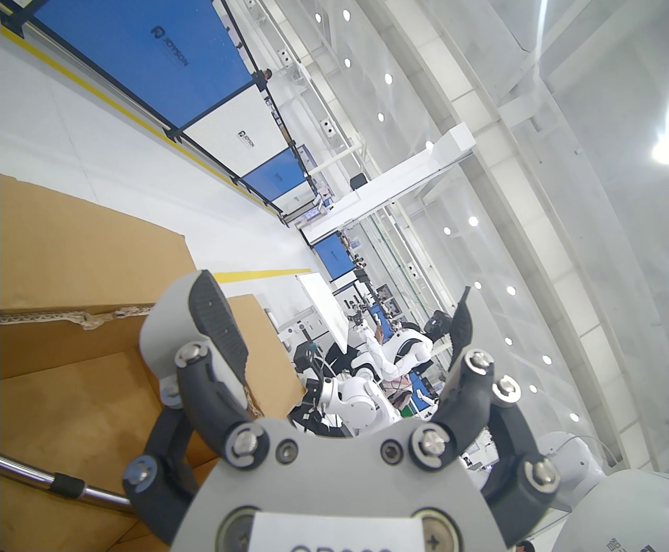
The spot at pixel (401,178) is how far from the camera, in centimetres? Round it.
Roughly 721 cm from the viewpoint.
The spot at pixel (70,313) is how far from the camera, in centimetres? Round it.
Roughly 21 cm from the viewpoint.
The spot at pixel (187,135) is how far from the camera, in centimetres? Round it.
Roughly 267 cm from the viewpoint.
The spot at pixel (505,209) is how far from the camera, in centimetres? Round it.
Roughly 739 cm from the viewpoint.
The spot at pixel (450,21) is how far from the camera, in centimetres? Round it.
Roughly 603 cm from the viewpoint.
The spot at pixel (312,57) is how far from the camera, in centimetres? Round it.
Roughly 812 cm from the viewpoint.
